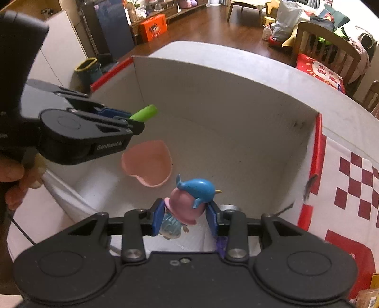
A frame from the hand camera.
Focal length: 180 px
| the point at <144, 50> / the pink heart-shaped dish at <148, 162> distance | 222.6 centimetres. |
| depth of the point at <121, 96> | 25.9 centimetres. |
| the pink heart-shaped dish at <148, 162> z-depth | 25.0 centimetres. |
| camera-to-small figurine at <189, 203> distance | 12.8 centimetres. |
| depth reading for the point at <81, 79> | 147.9 centimetres. |
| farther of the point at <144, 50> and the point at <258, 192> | The point at <144, 50>. |
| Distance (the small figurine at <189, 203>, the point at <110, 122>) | 9.2 centimetres. |
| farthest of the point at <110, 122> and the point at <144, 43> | The point at <144, 43>. |
